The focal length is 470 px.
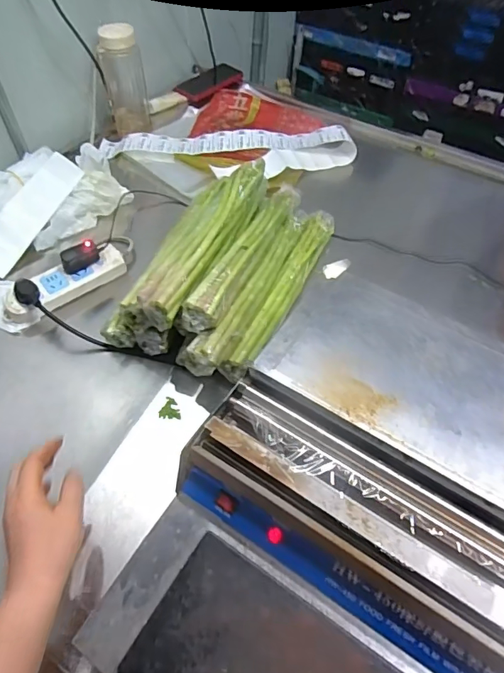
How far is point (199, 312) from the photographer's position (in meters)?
0.568

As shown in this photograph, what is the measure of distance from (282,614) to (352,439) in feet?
0.498

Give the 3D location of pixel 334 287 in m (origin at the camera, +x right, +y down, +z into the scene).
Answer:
(0.091, -0.054, 0.514)

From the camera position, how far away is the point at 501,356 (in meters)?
0.461

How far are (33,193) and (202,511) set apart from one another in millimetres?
642

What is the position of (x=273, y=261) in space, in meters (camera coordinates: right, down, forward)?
(0.033, -0.112, 0.703)

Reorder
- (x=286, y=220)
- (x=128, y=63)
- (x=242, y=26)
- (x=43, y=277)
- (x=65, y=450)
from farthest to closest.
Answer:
(x=242, y=26)
(x=128, y=63)
(x=286, y=220)
(x=43, y=277)
(x=65, y=450)

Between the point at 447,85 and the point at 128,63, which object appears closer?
the point at 128,63

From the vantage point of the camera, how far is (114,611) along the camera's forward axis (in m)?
0.398

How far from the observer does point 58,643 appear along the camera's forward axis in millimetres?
485

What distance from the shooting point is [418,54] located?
4.286 ft

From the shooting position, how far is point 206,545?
407 millimetres

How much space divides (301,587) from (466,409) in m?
0.216

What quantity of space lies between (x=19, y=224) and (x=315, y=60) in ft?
3.723

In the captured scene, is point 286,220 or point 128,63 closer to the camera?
point 286,220

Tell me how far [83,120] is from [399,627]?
102.3cm

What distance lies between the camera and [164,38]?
1.072 m

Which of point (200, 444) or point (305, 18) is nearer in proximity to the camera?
point (200, 444)

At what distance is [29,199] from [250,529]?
2.214ft

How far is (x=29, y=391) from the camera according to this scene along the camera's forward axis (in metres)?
0.624

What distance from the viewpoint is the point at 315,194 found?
38.33 inches

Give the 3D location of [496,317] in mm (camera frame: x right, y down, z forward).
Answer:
(357, -28, 678)

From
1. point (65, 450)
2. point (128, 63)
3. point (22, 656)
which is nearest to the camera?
point (22, 656)
